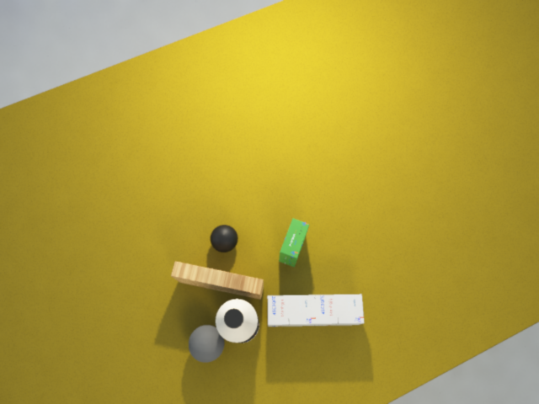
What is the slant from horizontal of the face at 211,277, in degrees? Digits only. 0
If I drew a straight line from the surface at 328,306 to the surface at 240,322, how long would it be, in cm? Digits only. 21
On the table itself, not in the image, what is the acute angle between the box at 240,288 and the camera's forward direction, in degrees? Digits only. 78
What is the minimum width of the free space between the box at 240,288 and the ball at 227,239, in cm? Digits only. 4
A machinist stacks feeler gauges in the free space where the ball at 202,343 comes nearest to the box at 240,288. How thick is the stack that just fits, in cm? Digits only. 7
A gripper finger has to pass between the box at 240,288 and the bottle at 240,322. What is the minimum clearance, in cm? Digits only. 2
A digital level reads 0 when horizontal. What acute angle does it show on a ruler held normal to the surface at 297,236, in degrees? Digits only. 90
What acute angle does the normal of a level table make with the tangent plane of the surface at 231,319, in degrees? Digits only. 90
